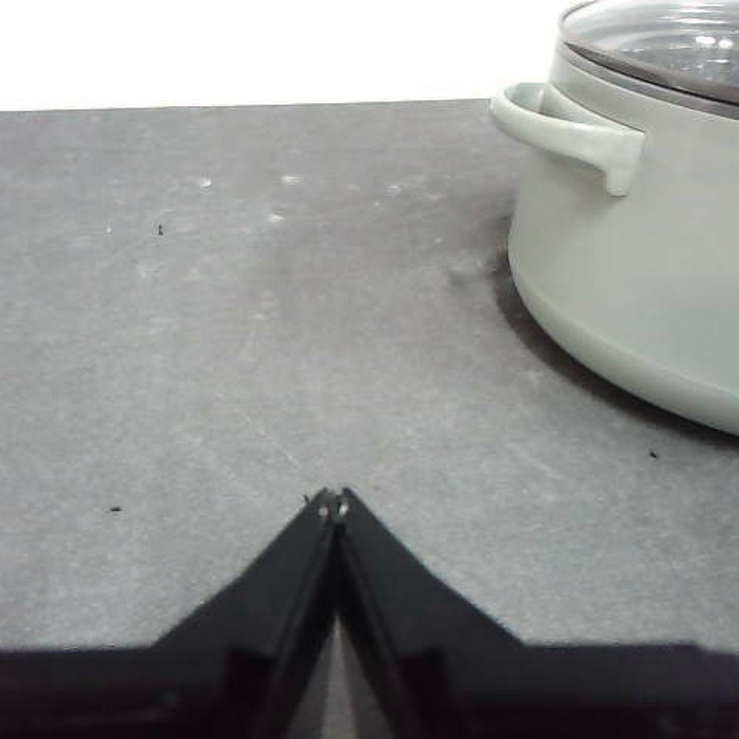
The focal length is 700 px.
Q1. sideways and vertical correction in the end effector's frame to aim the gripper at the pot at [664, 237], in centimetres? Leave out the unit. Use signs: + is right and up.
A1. [+12.3, +2.6]

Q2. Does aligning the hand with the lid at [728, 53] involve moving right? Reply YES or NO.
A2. YES

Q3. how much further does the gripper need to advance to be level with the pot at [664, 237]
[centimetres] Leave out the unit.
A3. 14.9

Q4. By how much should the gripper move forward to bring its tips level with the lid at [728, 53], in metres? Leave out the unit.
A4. 0.291

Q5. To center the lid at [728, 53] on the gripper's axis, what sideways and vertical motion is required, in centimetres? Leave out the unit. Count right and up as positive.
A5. [+20.8, +9.9]

